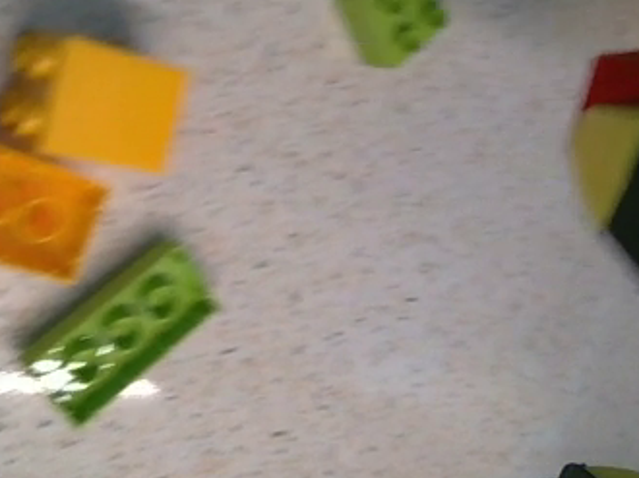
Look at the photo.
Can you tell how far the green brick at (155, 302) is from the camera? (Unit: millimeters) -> approximately 257 millimeters
